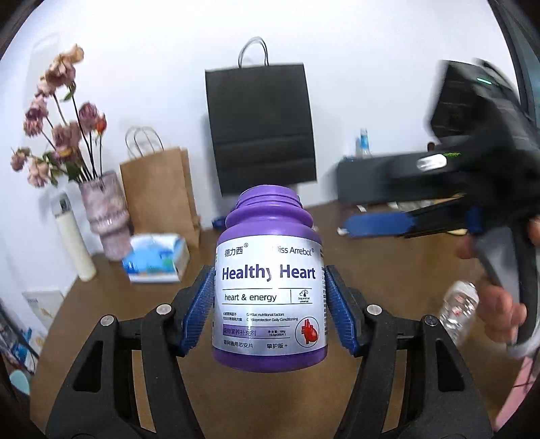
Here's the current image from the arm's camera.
Along the camera's viewing axis, the point at (x=324, y=172) is 70.8 cm out.
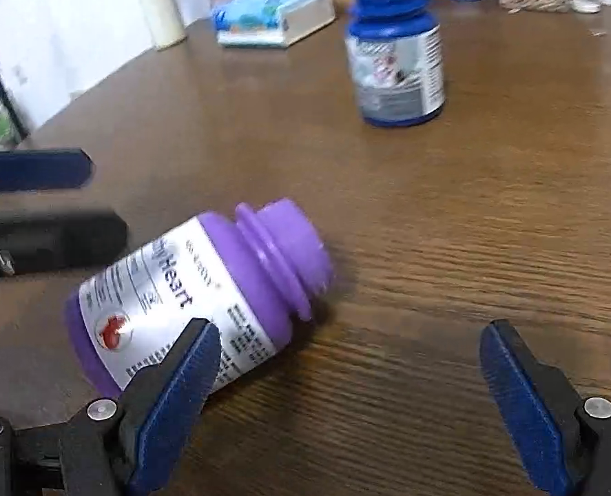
Along the camera's viewing axis, the point at (x=27, y=92) is 142.6 cm out.
